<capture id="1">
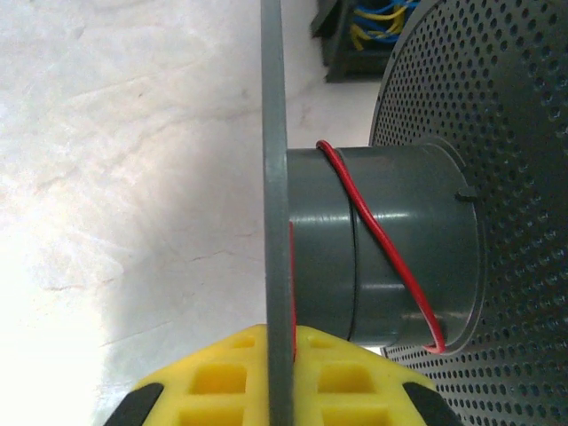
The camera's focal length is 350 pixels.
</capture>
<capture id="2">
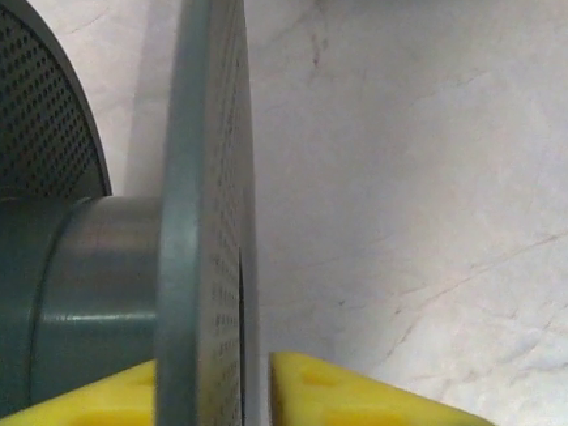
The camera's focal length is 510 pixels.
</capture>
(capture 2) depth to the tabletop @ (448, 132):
24.5 centimetres
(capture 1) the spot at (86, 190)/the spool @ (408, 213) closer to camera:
the spool @ (408, 213)
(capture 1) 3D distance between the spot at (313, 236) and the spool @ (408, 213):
3.2 centimetres
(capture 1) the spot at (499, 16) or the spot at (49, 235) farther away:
the spot at (49, 235)
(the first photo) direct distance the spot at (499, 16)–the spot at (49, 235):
30.7 centimetres
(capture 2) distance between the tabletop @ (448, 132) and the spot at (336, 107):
5.3 centimetres
